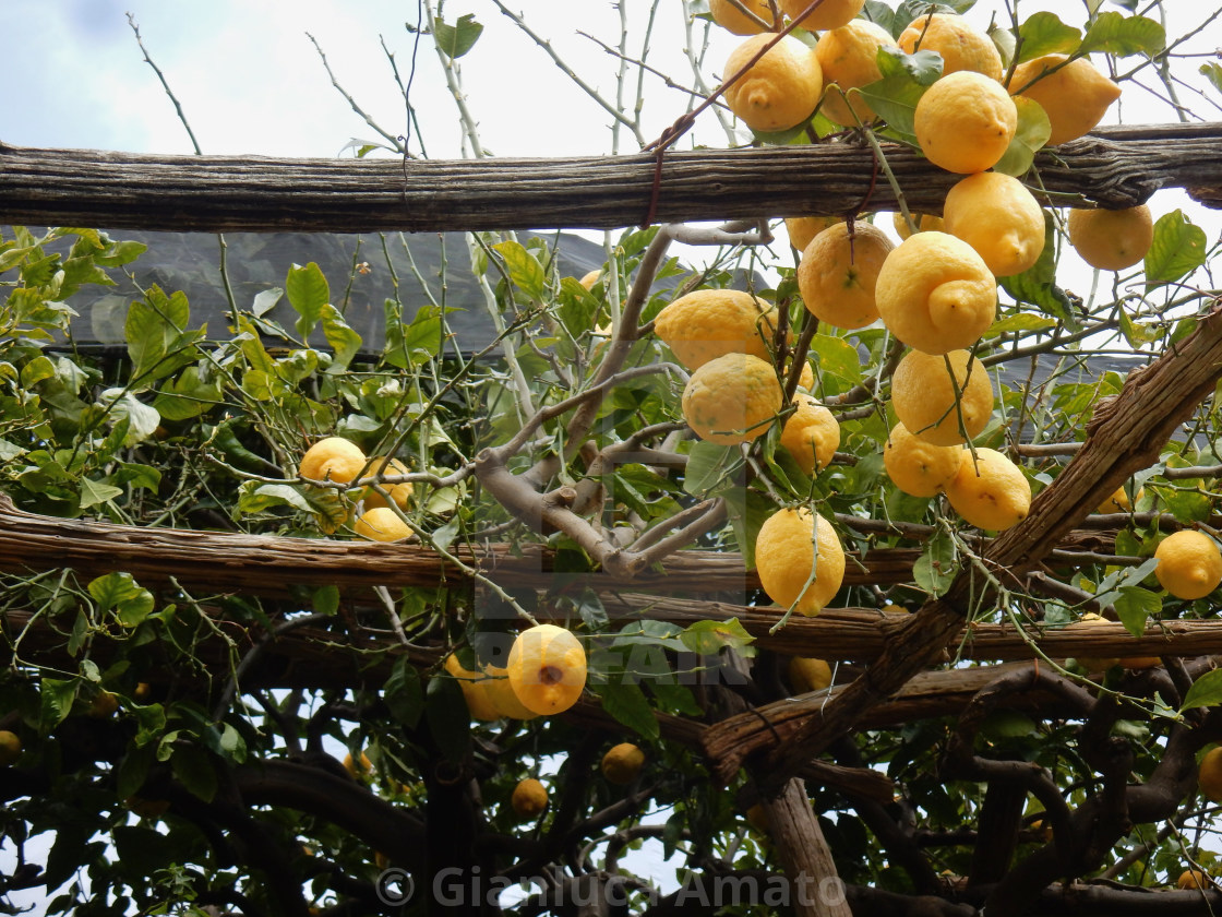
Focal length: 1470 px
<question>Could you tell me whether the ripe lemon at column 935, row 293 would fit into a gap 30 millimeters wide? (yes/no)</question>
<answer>no</answer>
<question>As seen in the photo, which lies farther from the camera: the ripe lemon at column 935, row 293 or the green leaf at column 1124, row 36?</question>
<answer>The green leaf.</answer>
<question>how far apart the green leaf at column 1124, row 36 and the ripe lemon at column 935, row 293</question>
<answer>Roughly 334 millimeters in a straight line.</answer>
